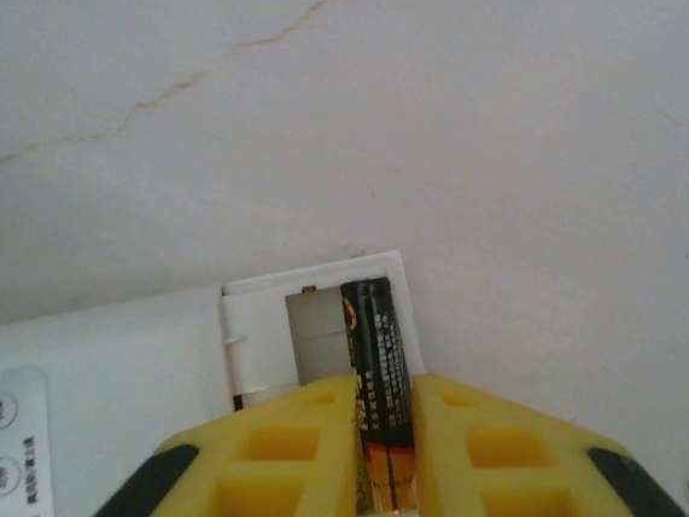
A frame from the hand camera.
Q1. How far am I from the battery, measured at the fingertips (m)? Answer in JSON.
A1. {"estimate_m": 0.009}

